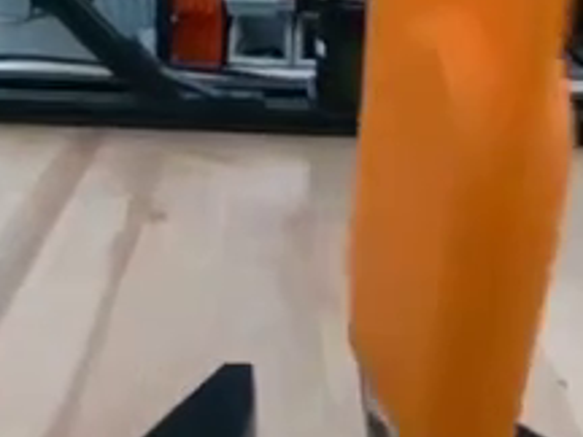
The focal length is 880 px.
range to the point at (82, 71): 66.4 cm
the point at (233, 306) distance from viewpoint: 39.9 cm
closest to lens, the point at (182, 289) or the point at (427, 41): the point at (427, 41)
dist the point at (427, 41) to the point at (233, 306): 33.9 cm
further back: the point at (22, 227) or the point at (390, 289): the point at (22, 227)
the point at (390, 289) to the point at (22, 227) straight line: 41.7 cm
